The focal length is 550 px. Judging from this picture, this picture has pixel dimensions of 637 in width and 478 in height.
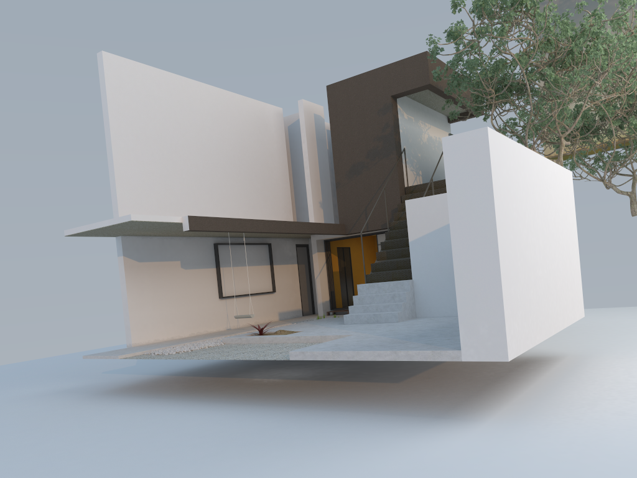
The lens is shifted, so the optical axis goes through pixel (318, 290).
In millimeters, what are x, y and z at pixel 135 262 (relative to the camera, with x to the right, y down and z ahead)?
(-3651, -559, 10982)

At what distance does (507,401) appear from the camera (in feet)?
21.3

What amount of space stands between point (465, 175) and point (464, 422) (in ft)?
8.45

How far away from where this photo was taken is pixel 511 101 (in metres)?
10.7

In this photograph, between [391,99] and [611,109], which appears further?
[611,109]

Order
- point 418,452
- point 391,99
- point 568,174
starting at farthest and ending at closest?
point 391,99
point 568,174
point 418,452

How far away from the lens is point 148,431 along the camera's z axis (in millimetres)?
6702

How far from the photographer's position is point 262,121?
1448 cm

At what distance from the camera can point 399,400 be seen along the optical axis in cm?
707

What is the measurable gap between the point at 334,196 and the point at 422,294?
7504mm

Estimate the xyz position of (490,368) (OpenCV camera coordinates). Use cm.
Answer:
(270, 122, 864)

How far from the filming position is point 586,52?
1045 cm

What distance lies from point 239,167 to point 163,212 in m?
2.78

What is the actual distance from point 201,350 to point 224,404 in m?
1.74

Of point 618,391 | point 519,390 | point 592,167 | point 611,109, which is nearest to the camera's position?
point 618,391

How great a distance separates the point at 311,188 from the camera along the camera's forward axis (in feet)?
48.2

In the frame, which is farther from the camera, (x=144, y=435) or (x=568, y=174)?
(x=568, y=174)

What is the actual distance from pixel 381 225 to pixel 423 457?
8891mm

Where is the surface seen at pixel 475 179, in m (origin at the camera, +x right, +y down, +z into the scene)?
(1.60, -1.13, 5.58)

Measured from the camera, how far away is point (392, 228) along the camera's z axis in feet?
40.1

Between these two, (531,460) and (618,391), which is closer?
(531,460)

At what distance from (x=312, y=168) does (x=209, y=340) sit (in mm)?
6340

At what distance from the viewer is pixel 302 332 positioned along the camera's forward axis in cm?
968
